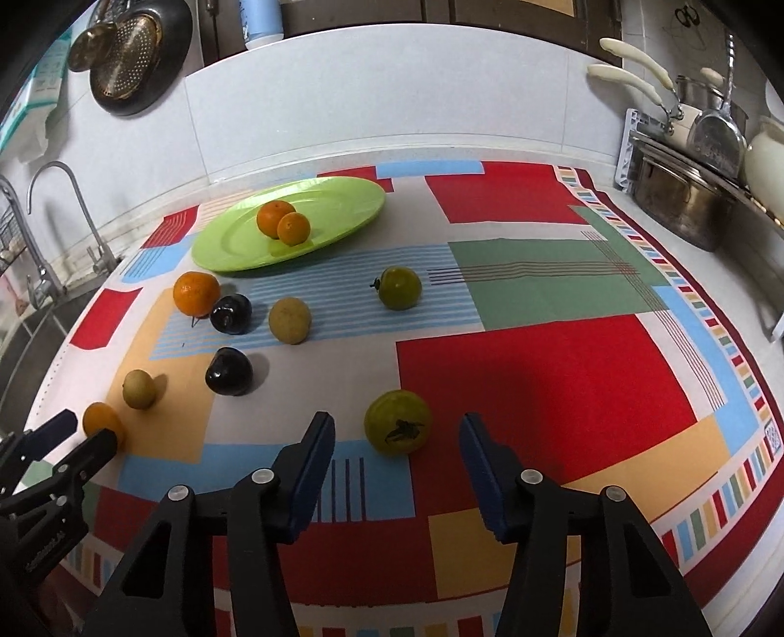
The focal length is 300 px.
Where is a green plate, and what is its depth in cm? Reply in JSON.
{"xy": [336, 207], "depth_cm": 31.0}
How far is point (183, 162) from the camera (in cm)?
33.6
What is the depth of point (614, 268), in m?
0.222
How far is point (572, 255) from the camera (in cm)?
23.6
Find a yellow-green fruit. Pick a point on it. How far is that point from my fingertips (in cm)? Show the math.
Where the fingertips would meet: pixel (399, 420), depth ≈ 12.9 cm
Yellow-green fruit: pixel (289, 315), depth ≈ 16.9 cm
Forward = object depth − fingertip depth = 16.9 − 12.9 = 4.0 cm
Right of the fingertips ≈ -6.4 cm
Down from the fingertips ≈ -4.9 cm
Total distance = √(forward² + right² + down²) = √(4.0² + (-6.4)² + (-4.9)²) = 9.0 cm
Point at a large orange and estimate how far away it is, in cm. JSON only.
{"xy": [197, 290], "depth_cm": 18.7}
